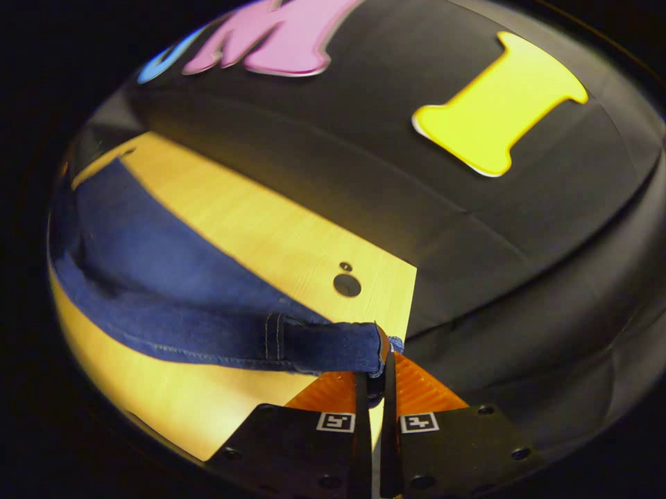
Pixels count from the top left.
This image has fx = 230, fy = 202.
How far from the camera would you say the surface at (295, 292) is? Report lengths in centimeters. Use a full sentence.

The surface at (295, 292) has a depth from the camera of 40.2 centimeters.

Could you estimate how far the surface at (327, 108) is from the camera? Report lengths in centimeters. Use a full sentence.

The estimated depth of the surface at (327, 108) from the camera is 31.8 centimeters.

How far does the surface at (334, 134) lie from the point of view of this shot? Report lengths in centimeters. Use a full sentence.

Relative to the camera, the surface at (334, 134) sits at a depth of 35.9 centimeters.

At what distance from the camera does the surface at (424, 249) appear? Report lengths in centimeters. Use a full sentence.

The distance from the camera to the surface at (424, 249) is 52.7 centimeters.

